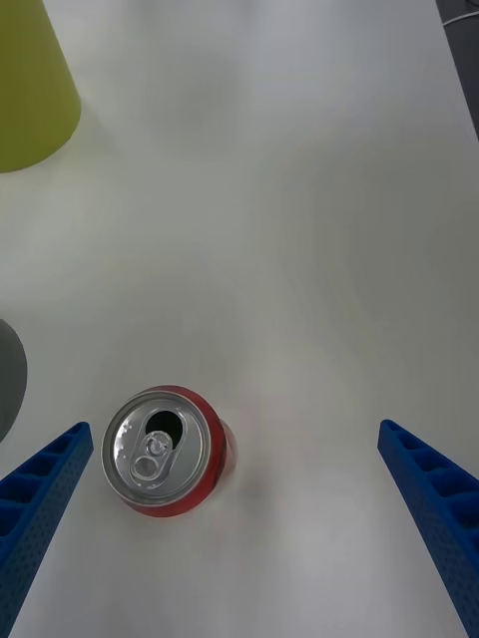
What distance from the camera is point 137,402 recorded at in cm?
20.0

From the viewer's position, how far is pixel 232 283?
0.363m

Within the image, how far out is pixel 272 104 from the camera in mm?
443

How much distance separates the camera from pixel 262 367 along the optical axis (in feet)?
1.089

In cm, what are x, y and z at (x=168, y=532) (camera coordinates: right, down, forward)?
(-5.2, 15.8, 29.0)

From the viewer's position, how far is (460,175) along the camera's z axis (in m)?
0.392

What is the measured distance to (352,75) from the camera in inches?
17.81

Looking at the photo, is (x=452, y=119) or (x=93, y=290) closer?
(x=93, y=290)

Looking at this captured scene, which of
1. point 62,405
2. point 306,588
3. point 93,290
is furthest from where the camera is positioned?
point 93,290

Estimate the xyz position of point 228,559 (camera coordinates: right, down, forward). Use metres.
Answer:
(-0.007, 0.172, 0.281)

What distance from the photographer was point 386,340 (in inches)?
13.15

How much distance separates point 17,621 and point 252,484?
191mm

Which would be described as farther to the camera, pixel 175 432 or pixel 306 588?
pixel 306 588

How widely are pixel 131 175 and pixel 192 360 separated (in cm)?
21.9

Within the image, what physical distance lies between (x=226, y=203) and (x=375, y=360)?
8.25 inches

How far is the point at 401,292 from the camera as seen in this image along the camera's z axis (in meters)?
0.349

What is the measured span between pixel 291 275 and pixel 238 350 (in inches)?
3.42

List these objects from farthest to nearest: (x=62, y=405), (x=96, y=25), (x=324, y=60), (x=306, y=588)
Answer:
1. (x=96, y=25)
2. (x=324, y=60)
3. (x=62, y=405)
4. (x=306, y=588)

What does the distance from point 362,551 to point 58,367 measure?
284 millimetres

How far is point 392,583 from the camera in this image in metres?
0.270

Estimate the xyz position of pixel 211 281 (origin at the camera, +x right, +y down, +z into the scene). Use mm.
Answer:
(-25, -37, 365)

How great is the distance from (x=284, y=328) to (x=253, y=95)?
0.289 m

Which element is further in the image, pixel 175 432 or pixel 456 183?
pixel 456 183
